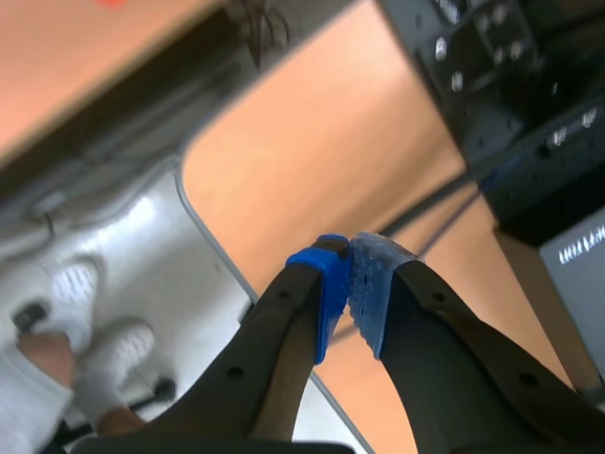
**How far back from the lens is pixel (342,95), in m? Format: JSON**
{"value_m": 0.366}

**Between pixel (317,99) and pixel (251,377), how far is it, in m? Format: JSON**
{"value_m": 0.328}

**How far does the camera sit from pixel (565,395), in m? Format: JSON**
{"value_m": 0.062}

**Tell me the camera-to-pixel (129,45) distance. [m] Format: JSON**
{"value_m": 0.367}

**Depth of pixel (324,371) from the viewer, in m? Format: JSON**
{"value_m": 0.418}

